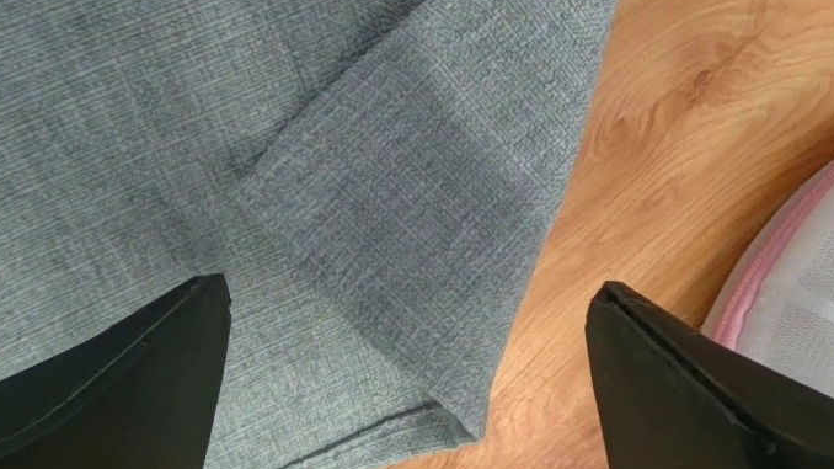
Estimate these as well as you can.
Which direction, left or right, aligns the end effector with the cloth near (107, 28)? left
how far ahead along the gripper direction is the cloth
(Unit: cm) 2.6
